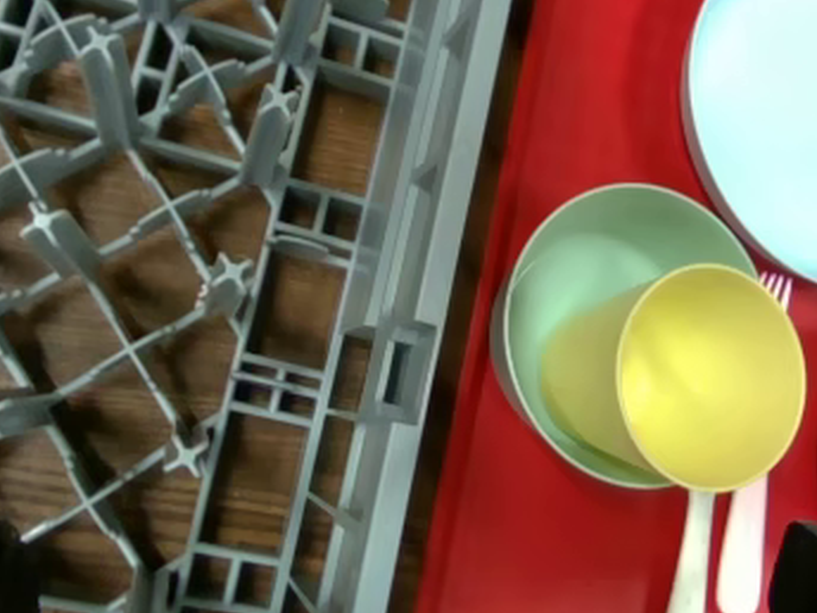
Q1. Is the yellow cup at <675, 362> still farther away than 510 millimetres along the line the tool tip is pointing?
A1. no

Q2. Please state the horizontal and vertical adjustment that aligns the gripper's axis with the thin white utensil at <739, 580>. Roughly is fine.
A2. 151 millimetres right, then 198 millimetres down

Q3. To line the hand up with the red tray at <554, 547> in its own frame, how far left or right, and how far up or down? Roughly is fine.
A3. 65 millimetres right, then 174 millimetres down

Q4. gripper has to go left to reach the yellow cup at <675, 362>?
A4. no

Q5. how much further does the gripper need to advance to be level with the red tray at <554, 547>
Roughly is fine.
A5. 179 millimetres

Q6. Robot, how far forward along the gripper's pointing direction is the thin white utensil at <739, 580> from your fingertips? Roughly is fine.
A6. 182 millimetres

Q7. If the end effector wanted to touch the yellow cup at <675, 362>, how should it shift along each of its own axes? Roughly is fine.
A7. 113 millimetres right, then 95 millimetres down, then 203 millimetres forward

